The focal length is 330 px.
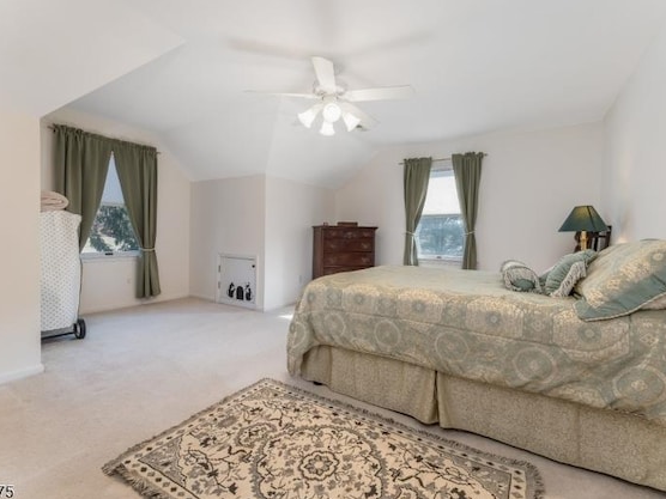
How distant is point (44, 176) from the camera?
392 cm

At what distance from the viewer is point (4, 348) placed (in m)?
2.40

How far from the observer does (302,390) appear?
7.71ft

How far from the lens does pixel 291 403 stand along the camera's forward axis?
2.15m

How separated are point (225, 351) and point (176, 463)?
61.7 inches

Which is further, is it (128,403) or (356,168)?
(356,168)

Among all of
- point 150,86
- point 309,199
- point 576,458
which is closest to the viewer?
point 576,458

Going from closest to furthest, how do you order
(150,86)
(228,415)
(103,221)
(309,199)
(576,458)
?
(576,458)
(228,415)
(150,86)
(103,221)
(309,199)

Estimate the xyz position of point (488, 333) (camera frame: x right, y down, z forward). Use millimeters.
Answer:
(811, 438, 1739)

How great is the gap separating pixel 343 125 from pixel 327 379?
340 centimetres

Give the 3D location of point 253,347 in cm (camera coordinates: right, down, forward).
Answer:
(-78, 96, 324)

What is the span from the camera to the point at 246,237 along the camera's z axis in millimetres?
4977

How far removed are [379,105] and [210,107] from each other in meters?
1.95

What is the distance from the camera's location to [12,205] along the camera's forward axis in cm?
241

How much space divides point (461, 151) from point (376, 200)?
4.98 feet

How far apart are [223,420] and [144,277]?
3.61 meters

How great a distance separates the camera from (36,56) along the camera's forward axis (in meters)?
2.14

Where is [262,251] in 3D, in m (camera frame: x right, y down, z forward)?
(-1.02, 0.03, 4.82)

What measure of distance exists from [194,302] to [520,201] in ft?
16.3

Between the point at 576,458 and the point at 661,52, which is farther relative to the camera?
the point at 661,52

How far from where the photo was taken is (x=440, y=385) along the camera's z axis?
6.30 feet

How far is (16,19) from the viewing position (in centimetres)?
191

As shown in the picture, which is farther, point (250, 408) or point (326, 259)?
point (326, 259)
